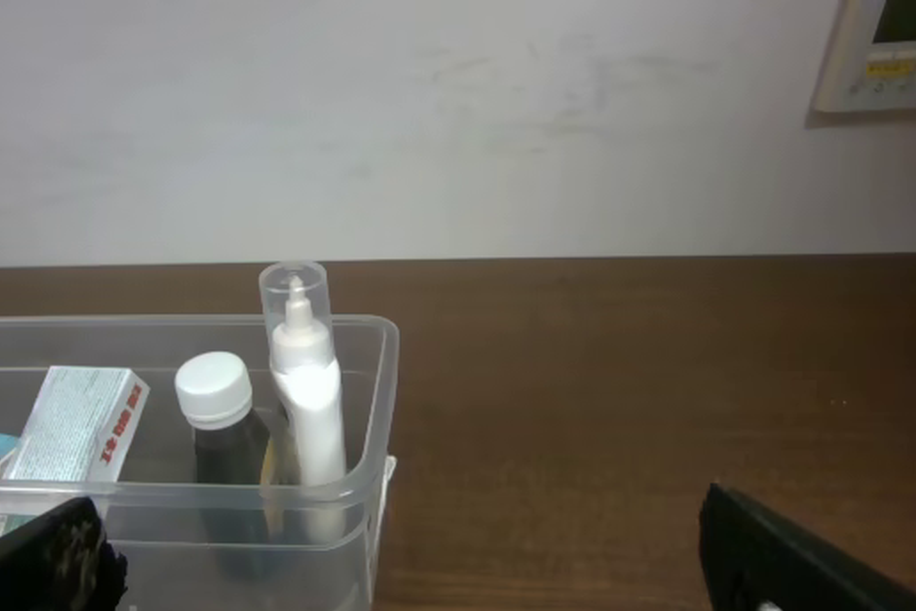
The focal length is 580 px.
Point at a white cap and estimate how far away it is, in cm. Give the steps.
Position in the image: (212, 379)
Edges: (204, 353), (223, 428)
Size in pixels = √((223 - 204)² + (428 - 353)²) = 77 px
Actual size ≈ 3.4 cm
Distance from the camera = focal length × actual size / size in pixels = 580 × 3.4 / 77 = 25.6 cm
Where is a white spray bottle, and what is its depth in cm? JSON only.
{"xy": [295, 281], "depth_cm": 25.9}
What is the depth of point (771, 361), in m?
0.425
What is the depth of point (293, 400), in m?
0.257
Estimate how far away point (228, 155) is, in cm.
60.2
